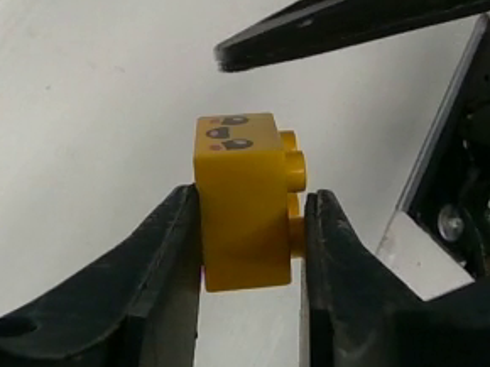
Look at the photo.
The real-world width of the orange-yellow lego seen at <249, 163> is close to 2.0cm.
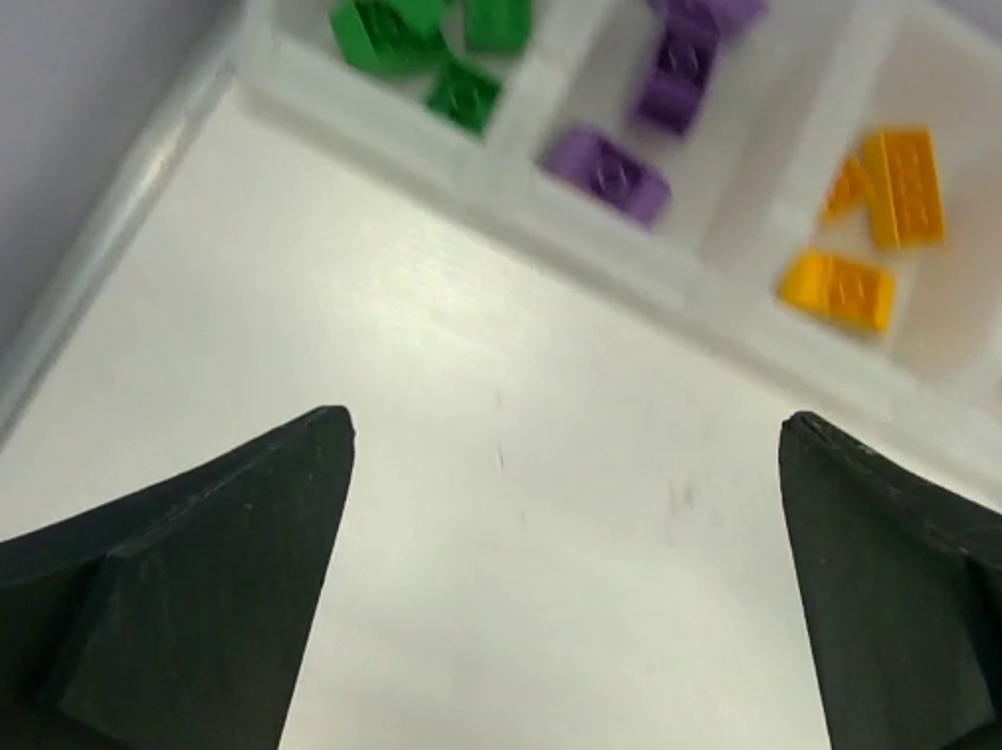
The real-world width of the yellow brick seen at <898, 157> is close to 3.4cm.
